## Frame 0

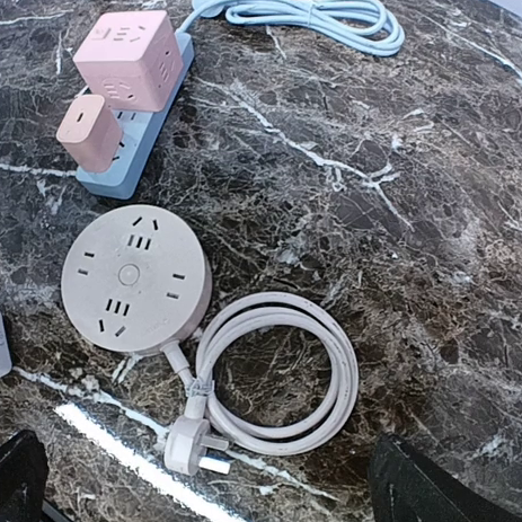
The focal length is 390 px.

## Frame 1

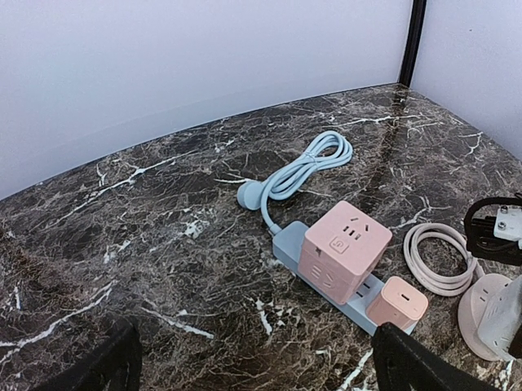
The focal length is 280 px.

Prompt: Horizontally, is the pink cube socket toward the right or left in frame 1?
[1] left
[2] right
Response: 2

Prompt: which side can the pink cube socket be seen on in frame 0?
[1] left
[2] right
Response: 1

